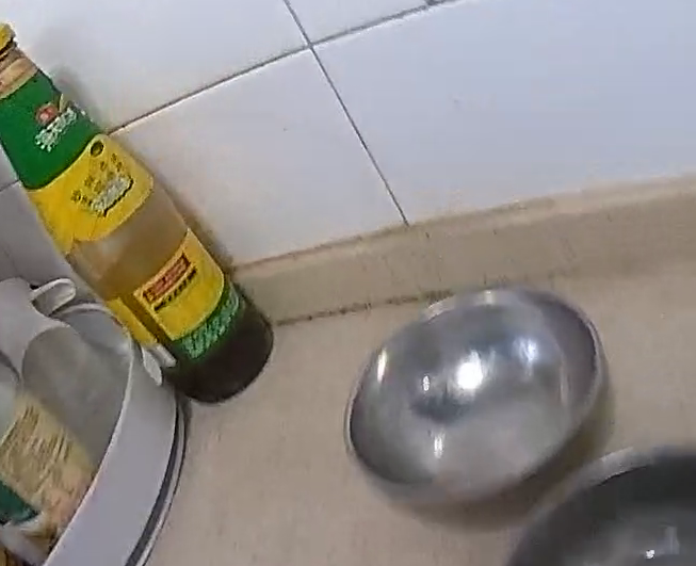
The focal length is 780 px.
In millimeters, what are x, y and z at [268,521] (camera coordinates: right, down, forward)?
(-42, 116, 379)

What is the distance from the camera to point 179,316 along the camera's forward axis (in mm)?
436

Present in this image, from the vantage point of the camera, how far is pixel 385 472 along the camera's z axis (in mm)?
329

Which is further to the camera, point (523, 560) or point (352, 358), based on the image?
point (352, 358)

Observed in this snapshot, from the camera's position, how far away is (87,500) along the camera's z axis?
0.39 metres

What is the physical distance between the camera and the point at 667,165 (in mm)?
357

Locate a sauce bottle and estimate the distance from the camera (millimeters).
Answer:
[112, 213], 402 millimeters

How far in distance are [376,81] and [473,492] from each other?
206 millimetres

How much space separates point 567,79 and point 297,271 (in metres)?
0.20

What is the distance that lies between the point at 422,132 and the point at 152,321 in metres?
0.18

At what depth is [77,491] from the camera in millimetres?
386

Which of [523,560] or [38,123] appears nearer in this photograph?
[523,560]

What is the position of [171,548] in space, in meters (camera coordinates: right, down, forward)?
(-0.098, 0.137, 0.401)

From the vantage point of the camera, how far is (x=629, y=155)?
36.1 cm

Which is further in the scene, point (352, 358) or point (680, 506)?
point (352, 358)

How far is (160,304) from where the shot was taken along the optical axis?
430 mm

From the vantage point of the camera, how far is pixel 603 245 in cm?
38.8

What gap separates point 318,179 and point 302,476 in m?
0.16
